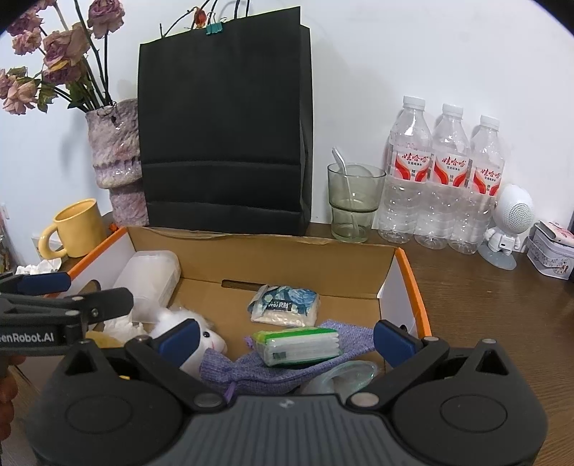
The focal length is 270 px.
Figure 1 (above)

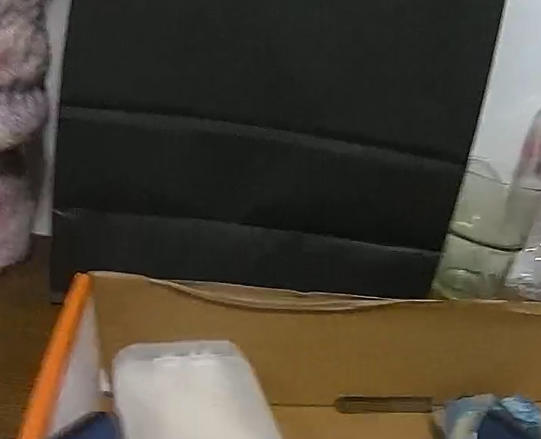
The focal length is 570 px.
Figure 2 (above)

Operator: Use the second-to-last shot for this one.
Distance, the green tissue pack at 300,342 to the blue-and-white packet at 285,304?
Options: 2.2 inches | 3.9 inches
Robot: 3.9 inches
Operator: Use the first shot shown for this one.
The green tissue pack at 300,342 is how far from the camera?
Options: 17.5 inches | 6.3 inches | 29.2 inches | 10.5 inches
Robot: 6.3 inches
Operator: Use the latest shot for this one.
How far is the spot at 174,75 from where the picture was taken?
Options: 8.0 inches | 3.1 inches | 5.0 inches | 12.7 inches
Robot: 12.7 inches
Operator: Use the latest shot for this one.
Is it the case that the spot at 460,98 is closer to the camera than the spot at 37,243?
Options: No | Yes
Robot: Yes
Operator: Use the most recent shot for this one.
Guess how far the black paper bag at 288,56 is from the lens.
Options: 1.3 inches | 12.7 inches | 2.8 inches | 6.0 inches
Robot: 12.7 inches
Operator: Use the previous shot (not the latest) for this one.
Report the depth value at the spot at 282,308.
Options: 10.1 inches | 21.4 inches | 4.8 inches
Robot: 10.1 inches
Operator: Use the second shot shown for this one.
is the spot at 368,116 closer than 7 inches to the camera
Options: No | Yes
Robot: No
